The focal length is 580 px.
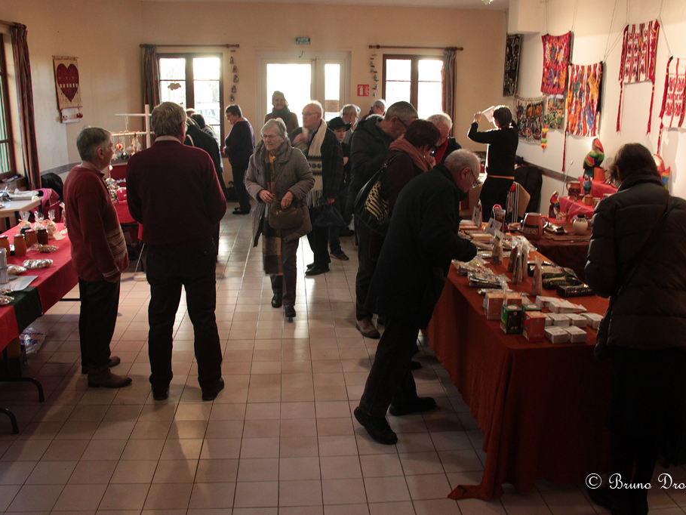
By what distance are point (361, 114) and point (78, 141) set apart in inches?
292

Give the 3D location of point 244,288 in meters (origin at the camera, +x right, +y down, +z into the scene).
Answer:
(-0.93, 0.29, 5.46)

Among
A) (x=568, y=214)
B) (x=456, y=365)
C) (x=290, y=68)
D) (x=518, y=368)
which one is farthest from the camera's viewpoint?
(x=290, y=68)

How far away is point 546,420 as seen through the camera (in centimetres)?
248

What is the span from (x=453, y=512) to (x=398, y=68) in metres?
8.74

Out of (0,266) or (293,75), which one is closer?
(0,266)

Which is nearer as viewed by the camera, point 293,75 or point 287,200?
point 287,200

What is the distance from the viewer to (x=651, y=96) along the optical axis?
5.64m

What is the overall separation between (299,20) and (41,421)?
8201mm

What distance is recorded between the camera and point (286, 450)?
2.94 meters

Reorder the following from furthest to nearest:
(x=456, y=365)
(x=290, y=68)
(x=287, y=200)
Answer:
1. (x=290, y=68)
2. (x=287, y=200)
3. (x=456, y=365)

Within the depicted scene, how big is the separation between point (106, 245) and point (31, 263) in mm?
783

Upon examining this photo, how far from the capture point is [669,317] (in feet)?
7.16

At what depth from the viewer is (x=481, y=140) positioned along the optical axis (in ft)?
19.4

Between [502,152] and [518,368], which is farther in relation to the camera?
[502,152]

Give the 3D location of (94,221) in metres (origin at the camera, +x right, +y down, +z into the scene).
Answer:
(-1.36, -0.20, 3.17)

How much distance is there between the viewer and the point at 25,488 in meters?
2.63

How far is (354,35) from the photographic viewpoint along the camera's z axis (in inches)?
386

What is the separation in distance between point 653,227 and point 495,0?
8119 millimetres

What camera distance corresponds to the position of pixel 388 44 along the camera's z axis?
32.3 feet

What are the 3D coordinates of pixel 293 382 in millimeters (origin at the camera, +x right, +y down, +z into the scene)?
(-314, 788, 3650)

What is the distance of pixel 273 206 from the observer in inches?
175

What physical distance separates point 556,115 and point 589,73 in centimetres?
94
